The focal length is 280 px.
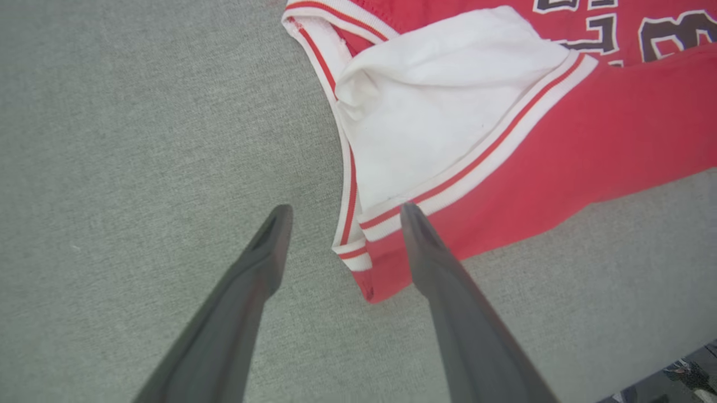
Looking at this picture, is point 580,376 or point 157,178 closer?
point 157,178

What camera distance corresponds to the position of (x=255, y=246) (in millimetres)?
83

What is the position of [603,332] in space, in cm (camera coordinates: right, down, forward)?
(17.2, 9.8, 18.2)

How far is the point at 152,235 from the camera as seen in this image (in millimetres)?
157

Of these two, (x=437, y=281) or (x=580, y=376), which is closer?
(x=437, y=281)

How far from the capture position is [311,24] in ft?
0.528

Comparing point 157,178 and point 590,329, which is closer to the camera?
point 157,178

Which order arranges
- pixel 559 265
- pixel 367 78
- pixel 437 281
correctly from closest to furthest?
pixel 437 281
pixel 367 78
pixel 559 265

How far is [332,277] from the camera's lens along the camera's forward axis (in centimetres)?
16.2

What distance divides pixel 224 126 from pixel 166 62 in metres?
0.055

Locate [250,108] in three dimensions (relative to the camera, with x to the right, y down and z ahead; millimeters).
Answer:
(-65, -50, 163)

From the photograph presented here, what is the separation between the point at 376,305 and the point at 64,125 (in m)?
0.224

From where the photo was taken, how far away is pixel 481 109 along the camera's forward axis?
15.6cm

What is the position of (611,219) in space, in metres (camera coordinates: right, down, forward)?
(0.169, 0.018, 0.176)

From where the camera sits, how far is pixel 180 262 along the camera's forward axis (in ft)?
0.517

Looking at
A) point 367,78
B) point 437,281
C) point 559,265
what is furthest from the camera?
point 559,265

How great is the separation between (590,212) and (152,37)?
0.302 meters

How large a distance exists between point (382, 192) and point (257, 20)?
0.434 feet

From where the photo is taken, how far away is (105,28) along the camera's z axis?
6.47 inches

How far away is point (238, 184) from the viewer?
0.526 feet

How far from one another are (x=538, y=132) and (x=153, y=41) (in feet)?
0.791

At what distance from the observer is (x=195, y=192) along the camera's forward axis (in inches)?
6.27

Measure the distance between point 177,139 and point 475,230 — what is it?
183mm
